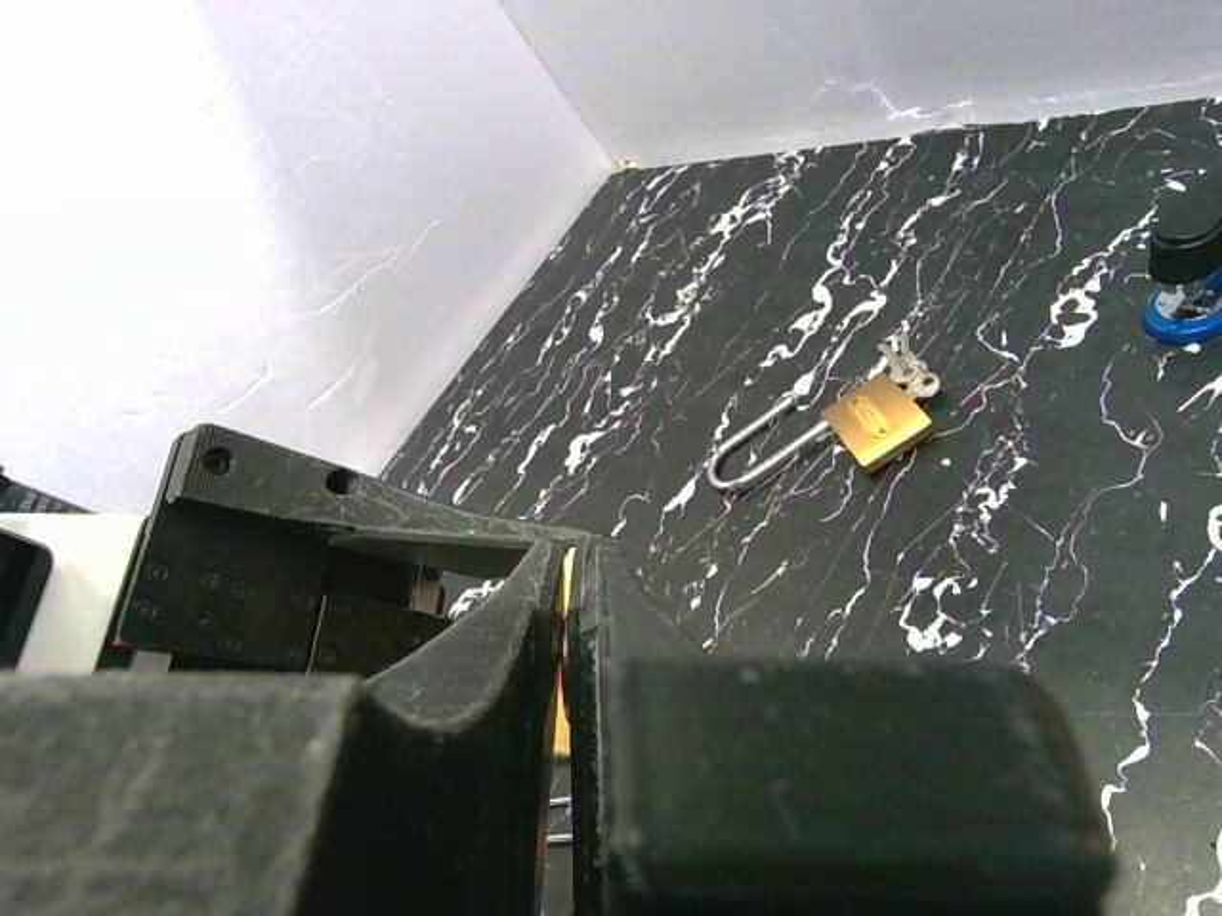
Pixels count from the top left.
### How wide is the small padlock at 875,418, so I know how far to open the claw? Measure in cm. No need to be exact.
Best guess: 5 centimetres.

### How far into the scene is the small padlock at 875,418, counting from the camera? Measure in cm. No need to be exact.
43 centimetres from the camera.

